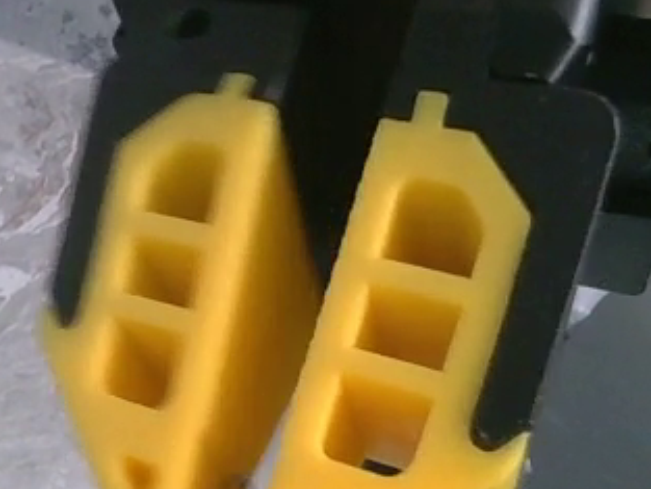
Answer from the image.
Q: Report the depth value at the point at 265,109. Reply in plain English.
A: The range from the camera to the point at 265,109 is 10.7 centimetres.
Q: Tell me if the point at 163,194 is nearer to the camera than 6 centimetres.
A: No.
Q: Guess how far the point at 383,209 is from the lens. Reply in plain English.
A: In this image, the depth of the point at 383,209 is roughly 9.8 centimetres.
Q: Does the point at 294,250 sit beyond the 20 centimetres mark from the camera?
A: No.
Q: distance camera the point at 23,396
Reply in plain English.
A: The point at 23,396 has a depth from the camera of 41.9 centimetres.
